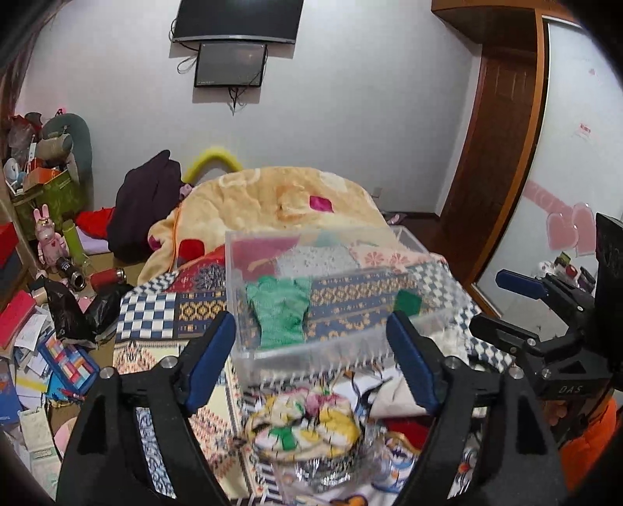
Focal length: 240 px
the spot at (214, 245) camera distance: 0.6 m
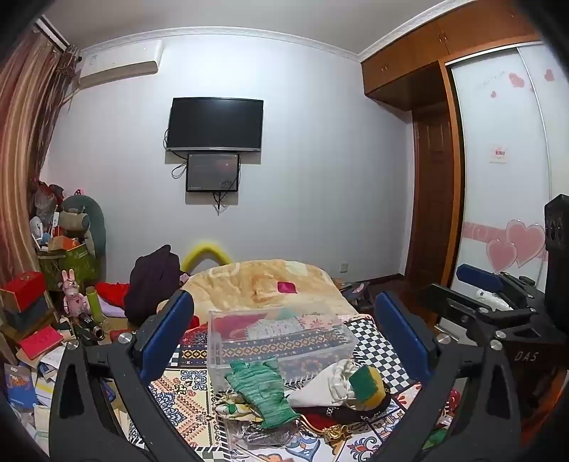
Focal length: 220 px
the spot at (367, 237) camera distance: 2.1 m
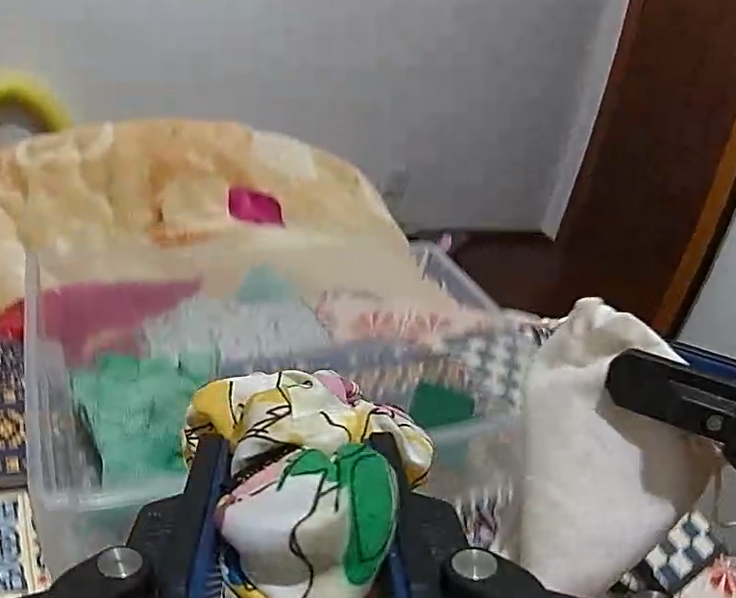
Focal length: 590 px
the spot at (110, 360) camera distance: 0.3 m
